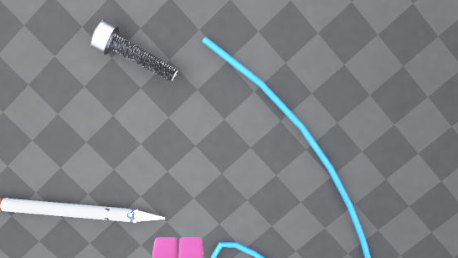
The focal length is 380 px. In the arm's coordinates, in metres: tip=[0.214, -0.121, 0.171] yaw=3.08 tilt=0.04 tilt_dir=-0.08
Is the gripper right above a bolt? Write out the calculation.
Bolt: at (112, 42)
Where the gripper would land: (188, 176)
Gap right in the image: about -0.045 m
Gap up in the image: about 0.087 m
Image right, in the arm's axes = (cos(yaw), sin(yaw)) = (cos(3.08), sin(3.08)) = (-0.998, 0.062)
Image up, in the arm's axes = (-sin(yaw), cos(yaw)) = (-0.062, -0.998)
Move = gap right * image right + gap up * image up = -0.045 * (-0.998, 0.062) + 0.087 * (-0.062, -0.998) = (0.040, -0.090) m
New position = tip + move = (0.214, -0.121) + (0.040, -0.090) = (0.254, -0.211) m
Length of the move = sqrt(0.040^2 + (-0.090)^2) = 0.098 m
Lined up (within 0.02 m)? 0.098 >= 0.02, so no
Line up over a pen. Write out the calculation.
Pen: at (68, 209)
Where the gripper would land: (188, 176)
Gap right in the image: about -0.083 m
Gap up in the image: about -0.023 m
Image right, in the arm's axes = (cos(yaw), sin(yaw)) = (cos(3.08), sin(3.08)) = (-0.998, 0.062)
Image up, in the arm's axes = (-sin(yaw), cos(yaw)) = (-0.062, -0.998)
Move = gap right * image right + gap up * image up = -0.083 * (-0.998, 0.062) + (-0.023) * (-0.062, -0.998) = (0.084, 0.018) m
New position = tip + move = (0.214, -0.121) + (0.084, 0.018) = (0.298, -0.103) m
Length of the move = sqrt(0.084^2 + 0.018^2) = 0.086 m
Lined up already (within 0.02 m)? 0.086 >= 0.02, so no
